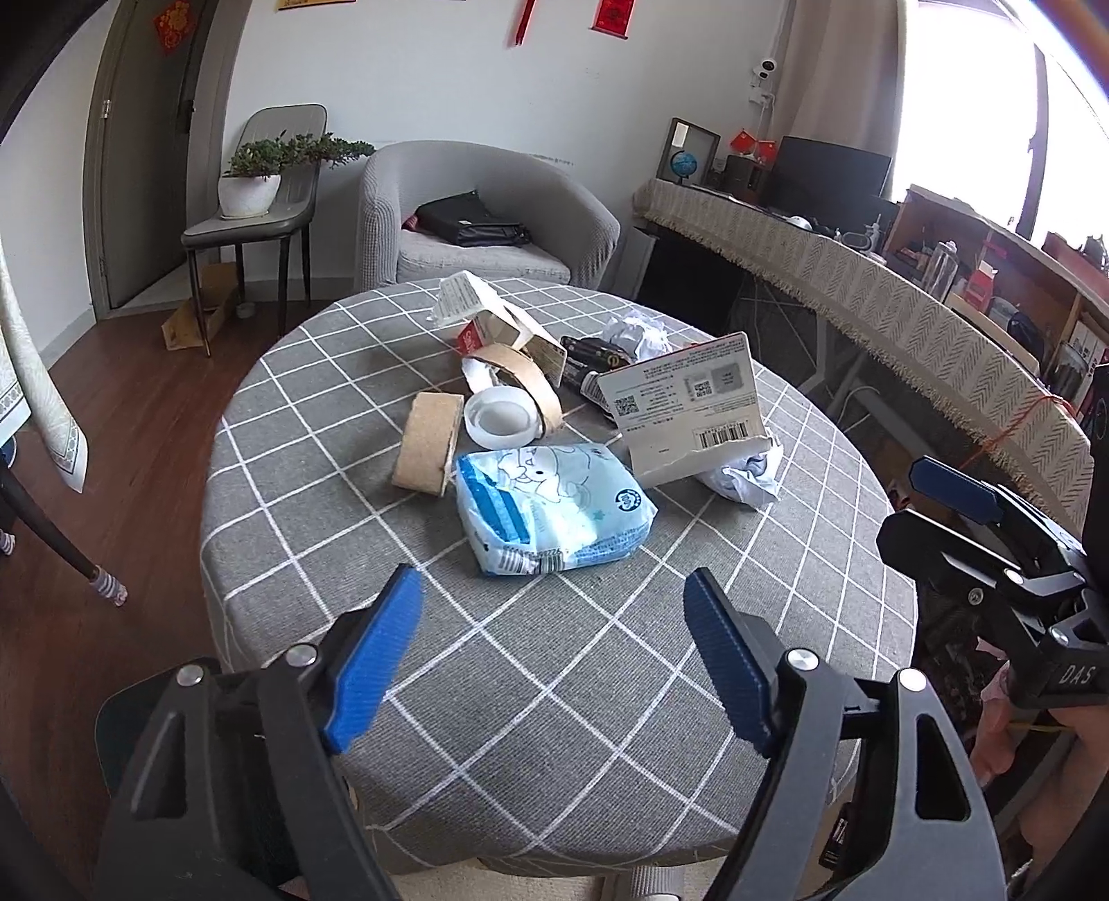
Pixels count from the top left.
Mirror the photo across its vertical centre line. From the brown cardboard tube, which way is the white barcode card @ [687, 416] now, left or right? Left.
For someone standing across from the camera and looking straight back at it, is the brown cardboard tube to the right or left of the white barcode card @ [687, 416]? Right.
